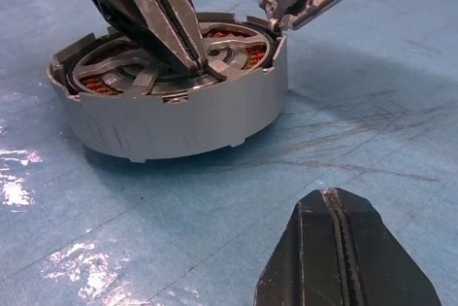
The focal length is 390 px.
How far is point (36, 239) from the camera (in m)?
0.12
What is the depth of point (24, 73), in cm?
22.3
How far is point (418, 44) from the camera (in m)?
0.23
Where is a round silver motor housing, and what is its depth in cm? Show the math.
Pixel: (138, 126)
Endpoints: (60, 98), (283, 97)
Apparent size = √((283 − 60)² + (98 − 97)²) = 223 px
Real size ≈ 8.0 cm
Depth = focal length × real size ÷ apparent size = 390 × 8.0 ÷ 223 = 14.0 cm
